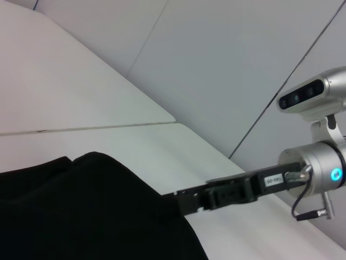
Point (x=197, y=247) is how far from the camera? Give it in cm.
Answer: 39.1cm
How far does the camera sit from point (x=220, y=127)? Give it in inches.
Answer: 34.8in
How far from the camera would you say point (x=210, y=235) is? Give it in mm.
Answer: 479mm
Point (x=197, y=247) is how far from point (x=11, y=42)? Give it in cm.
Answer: 56.4cm
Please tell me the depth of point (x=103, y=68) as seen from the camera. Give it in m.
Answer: 0.917m
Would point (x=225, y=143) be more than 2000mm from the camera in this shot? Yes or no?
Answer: No
